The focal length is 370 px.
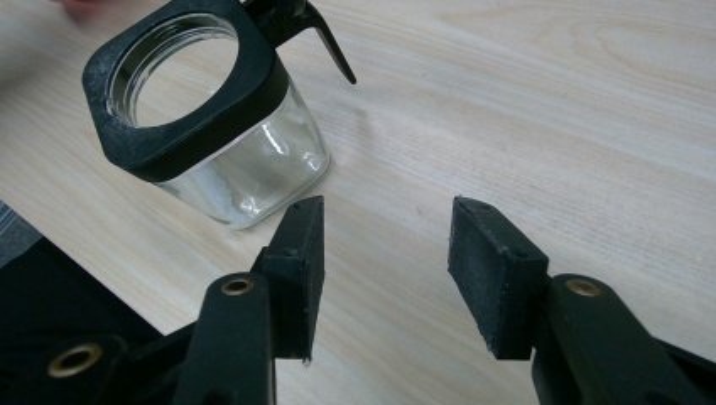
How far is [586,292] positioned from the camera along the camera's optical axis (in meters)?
0.067

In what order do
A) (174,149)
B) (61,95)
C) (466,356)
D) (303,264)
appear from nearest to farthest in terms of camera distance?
(303,264)
(174,149)
(466,356)
(61,95)

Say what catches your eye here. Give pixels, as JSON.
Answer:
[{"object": "open glass jar", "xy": [228, 144]}]

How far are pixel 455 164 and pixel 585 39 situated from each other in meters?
0.105

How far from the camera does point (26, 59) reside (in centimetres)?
31.0

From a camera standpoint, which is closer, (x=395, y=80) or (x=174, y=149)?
(x=174, y=149)

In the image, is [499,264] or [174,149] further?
[174,149]

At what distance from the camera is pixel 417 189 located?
19.0 centimetres

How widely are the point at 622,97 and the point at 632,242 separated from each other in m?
0.077

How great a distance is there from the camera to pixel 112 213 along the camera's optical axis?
22.8 centimetres

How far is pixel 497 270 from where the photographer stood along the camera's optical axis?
7.4cm

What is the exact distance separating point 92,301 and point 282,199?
23.5cm

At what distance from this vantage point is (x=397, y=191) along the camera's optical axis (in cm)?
19.2

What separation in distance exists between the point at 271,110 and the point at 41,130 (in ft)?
0.800

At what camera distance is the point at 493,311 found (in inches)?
3.01

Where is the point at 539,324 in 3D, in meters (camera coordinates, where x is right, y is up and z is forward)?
(0.036, -0.024, 0.072)

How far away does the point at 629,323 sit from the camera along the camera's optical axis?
60 millimetres

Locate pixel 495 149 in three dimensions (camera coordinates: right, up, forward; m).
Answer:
(0.072, 0.027, 0.190)
